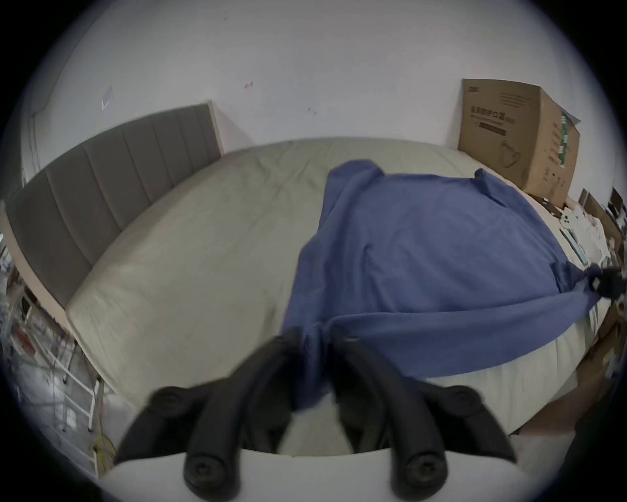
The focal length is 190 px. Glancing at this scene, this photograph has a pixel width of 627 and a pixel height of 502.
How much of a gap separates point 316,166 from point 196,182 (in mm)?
440

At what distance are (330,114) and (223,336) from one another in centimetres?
110.3

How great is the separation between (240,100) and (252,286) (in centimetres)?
113.8

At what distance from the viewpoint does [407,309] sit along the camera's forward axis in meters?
0.15

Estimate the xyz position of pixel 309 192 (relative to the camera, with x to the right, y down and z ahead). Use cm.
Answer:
(-0.8, -11.9, 36.0)

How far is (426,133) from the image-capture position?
0.83 m

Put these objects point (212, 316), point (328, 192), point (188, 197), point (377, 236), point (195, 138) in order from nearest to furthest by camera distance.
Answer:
point (212, 316), point (377, 236), point (328, 192), point (188, 197), point (195, 138)

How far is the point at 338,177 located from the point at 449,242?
255 mm

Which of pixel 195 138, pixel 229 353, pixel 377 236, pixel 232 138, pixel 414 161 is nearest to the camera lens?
pixel 229 353

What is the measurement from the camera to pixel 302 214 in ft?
0.98

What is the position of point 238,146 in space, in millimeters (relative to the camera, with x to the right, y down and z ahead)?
(-470, -656, 979)

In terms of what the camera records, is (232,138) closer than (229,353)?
No

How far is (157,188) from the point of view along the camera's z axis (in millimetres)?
526

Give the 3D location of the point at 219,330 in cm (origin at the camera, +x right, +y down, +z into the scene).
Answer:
(-9.3, 7.8, 15.9)

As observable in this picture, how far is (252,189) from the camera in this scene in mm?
409

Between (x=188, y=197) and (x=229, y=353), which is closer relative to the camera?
(x=229, y=353)

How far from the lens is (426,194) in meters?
0.30

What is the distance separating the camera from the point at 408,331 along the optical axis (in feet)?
0.44

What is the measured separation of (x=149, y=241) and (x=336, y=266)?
15.93 inches

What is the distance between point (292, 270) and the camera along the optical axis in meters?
0.21

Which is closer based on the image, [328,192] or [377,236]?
[377,236]

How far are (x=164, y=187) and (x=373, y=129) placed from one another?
1083 millimetres

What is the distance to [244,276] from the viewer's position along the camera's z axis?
0.21 m
